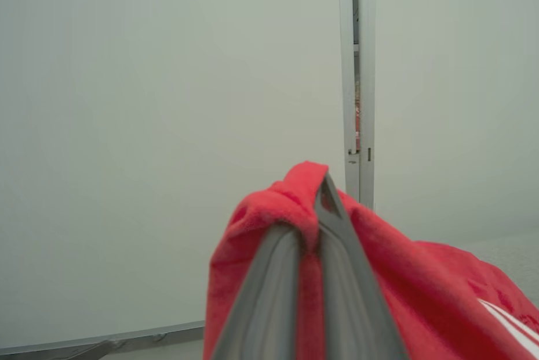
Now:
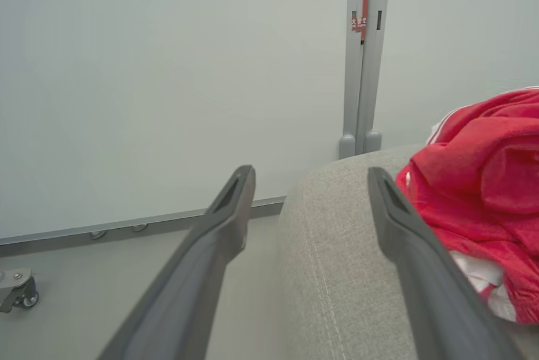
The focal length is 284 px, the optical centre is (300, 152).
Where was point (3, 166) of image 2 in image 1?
[57, 272]
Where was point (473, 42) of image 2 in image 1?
[446, 167]
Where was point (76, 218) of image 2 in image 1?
[105, 324]
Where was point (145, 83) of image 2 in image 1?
[189, 204]
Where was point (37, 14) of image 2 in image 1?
[120, 155]
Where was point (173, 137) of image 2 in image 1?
[204, 248]
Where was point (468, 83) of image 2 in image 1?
[449, 199]
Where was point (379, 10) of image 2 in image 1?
[369, 147]
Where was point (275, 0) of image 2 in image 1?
[291, 144]
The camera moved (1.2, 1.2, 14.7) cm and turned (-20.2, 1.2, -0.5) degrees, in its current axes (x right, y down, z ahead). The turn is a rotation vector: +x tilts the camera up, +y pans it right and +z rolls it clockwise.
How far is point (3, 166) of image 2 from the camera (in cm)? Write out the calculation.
In image 1: (57, 272)
Lens distortion: too large to triangulate
Depth ≈ 55.7 cm
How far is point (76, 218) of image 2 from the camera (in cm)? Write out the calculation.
In image 1: (105, 324)
Lens distortion: too large to triangulate
Depth ≈ 65.4 cm
